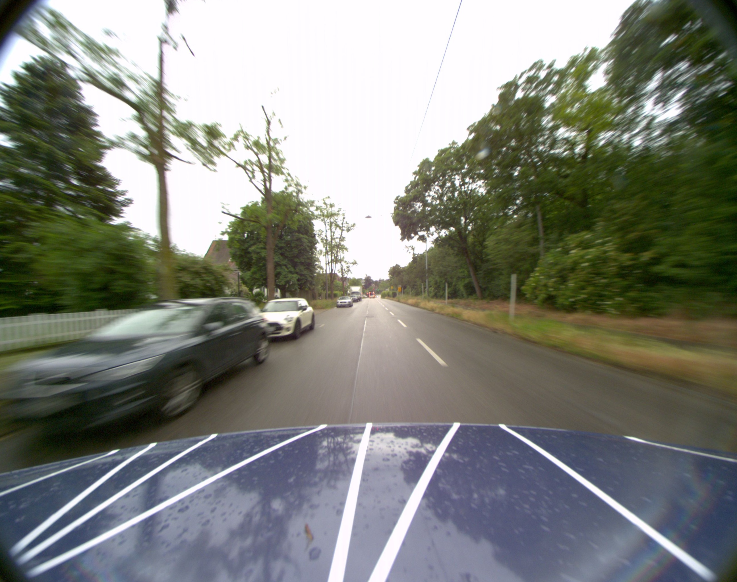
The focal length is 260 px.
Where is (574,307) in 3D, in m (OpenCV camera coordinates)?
(11.65, 0.77, 14.76)

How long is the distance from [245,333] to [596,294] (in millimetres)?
14953

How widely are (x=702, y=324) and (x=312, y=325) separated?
45.6 ft

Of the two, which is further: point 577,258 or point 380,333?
point 577,258

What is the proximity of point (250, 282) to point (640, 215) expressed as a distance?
37.5 meters

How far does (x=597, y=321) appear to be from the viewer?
36.7 ft

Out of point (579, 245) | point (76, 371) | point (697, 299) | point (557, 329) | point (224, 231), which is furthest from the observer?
point (224, 231)

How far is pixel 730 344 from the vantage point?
6626 mm

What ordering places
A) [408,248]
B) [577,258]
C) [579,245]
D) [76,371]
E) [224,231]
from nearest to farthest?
1. [76,371]
2. [577,258]
3. [579,245]
4. [224,231]
5. [408,248]

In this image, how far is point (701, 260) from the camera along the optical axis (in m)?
8.48

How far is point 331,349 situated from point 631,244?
1424 centimetres

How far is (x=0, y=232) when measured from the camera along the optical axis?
45.3 feet

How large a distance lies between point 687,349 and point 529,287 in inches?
374

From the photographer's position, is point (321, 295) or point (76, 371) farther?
point (321, 295)

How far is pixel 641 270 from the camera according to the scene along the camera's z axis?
11.7 m

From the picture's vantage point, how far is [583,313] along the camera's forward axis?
1272 cm

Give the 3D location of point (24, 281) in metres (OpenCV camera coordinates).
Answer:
(-18.62, -0.69, 13.94)

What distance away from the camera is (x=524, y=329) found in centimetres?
829

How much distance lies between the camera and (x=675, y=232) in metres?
11.4

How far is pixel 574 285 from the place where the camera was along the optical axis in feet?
43.0

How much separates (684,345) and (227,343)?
11.6m

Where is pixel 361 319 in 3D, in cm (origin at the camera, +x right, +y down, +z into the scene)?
(-53, 159, 1631)

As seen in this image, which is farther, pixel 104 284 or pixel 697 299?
pixel 697 299
